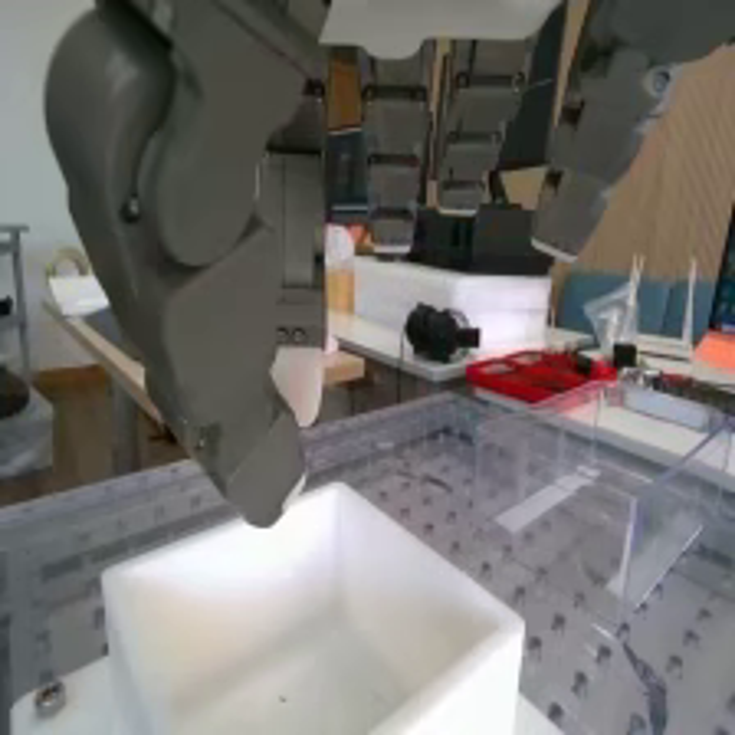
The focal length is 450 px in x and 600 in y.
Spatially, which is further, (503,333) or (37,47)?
(37,47)

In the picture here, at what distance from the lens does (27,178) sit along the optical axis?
3.156 m

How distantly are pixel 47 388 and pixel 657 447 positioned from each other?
395.7 cm

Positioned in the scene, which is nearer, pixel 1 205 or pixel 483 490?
pixel 483 490

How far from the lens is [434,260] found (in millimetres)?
1400

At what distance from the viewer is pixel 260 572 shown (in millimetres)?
195

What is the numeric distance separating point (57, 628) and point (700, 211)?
9.752 feet

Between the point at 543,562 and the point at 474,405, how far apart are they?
28.0 cm

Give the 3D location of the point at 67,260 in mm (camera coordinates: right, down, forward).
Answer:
(-967, -252, 1414)

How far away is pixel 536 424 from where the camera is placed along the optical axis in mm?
332

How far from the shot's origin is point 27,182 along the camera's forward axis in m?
3.158

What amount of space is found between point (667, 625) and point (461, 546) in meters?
0.118

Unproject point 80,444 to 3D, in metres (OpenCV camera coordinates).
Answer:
(-1.662, 0.337, 2.541)

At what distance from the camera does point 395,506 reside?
34.2 cm

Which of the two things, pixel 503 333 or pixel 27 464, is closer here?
pixel 503 333

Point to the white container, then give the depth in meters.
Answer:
(441, 631), 0.172 meters

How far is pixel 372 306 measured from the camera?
1505mm

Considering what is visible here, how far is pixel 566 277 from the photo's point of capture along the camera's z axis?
2.879 m
